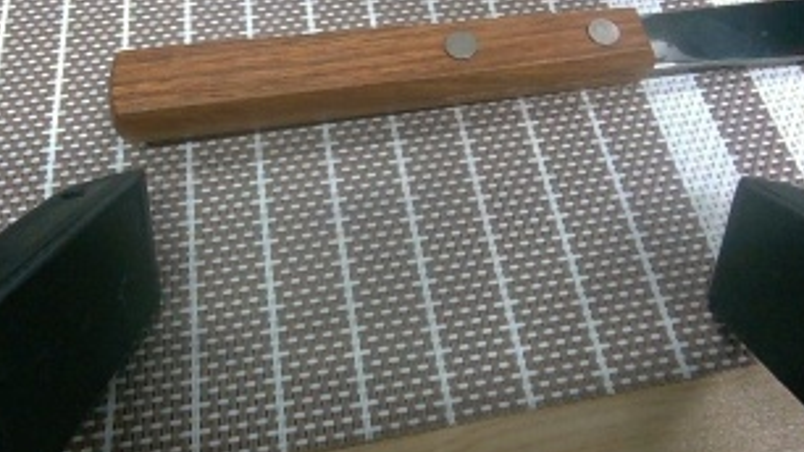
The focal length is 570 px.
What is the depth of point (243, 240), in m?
0.097
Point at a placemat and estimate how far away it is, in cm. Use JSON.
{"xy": [437, 264], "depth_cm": 9.6}
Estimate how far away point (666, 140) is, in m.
0.106
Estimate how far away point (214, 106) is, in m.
0.096
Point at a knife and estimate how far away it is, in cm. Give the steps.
Position in the image: (219, 88)
Endpoints: (520, 17), (528, 93)
Size in the image = √((528 − 520)² + (93 − 17)²) = 76 px
Physical size ≈ 1.4 cm
Distance from the camera = focal length × physical size / size in the image = 570 × 1.4 / 76 = 10.5 cm
